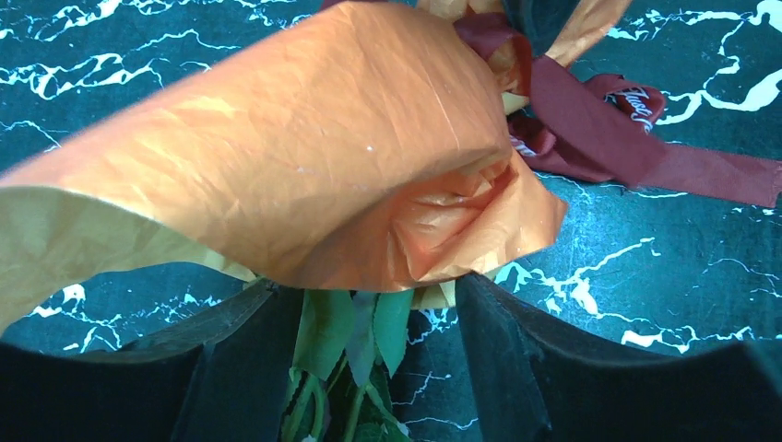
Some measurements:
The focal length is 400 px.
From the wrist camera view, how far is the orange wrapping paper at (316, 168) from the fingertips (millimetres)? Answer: 65 mm in a straight line.
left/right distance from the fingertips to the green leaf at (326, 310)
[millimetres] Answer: 21 mm to the left or so.
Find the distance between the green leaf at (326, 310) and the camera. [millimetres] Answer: The camera is 163 mm from the green leaf at (326, 310).
